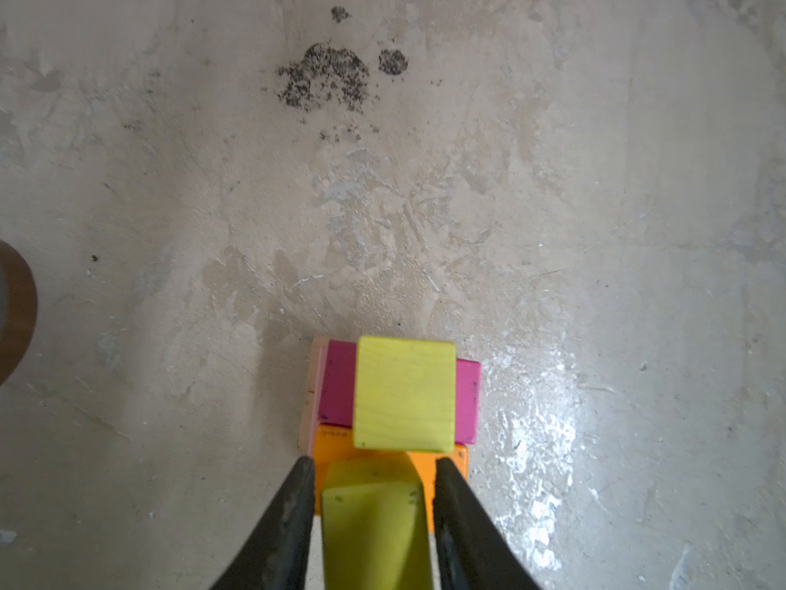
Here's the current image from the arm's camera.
For the fingertips to be even with the magenta brick near (338, 388), the arm must advance 36 mm.
The lateral move that lines the hand up with the magenta brick near (338, 388) is 12 mm left.
In the pointing direction, the distance still to close between the jaws and the orange brick near (330, 445) is 25 mm.
Relative to the end effector, the orange brick near (330, 445) falls on the left.
The yellow cube near (375, 520) sits 12 mm from the gripper's fingertips.
